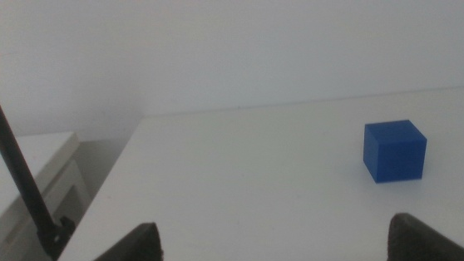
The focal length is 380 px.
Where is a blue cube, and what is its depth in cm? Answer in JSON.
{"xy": [395, 150], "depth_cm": 38.2}
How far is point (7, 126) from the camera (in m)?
0.39
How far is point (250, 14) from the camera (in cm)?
55.8
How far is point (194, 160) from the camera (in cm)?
49.2
